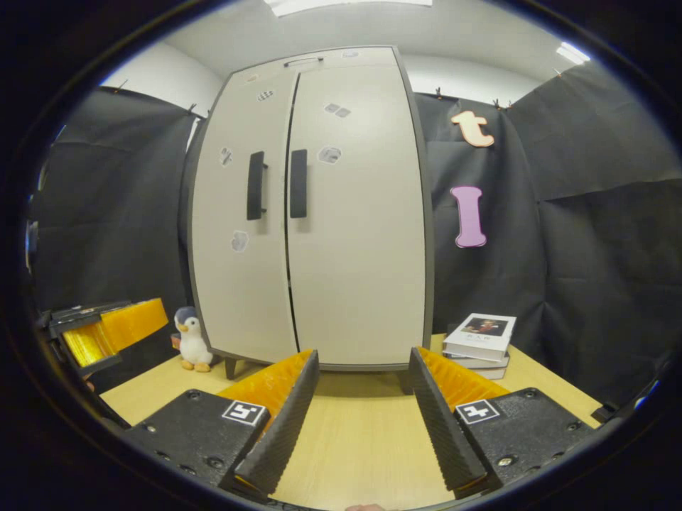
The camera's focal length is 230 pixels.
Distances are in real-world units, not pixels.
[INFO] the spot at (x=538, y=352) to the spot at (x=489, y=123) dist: 1.410 meters
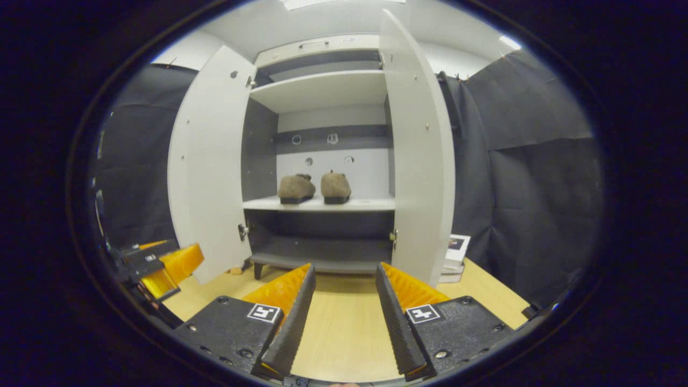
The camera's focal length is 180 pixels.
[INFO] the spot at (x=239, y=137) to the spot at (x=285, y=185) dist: 0.256 meters
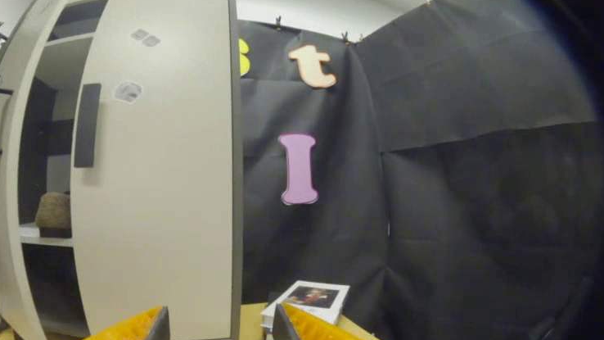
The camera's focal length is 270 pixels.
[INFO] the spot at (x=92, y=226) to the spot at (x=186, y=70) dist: 0.313 meters
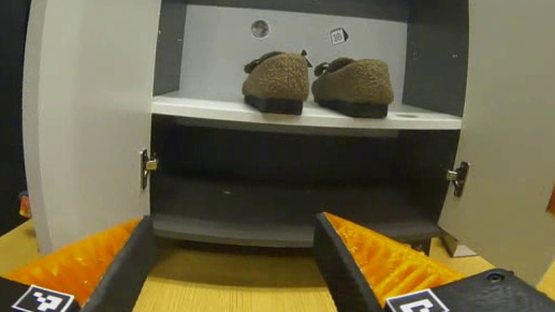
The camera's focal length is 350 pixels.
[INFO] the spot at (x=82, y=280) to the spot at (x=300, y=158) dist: 0.797 meters
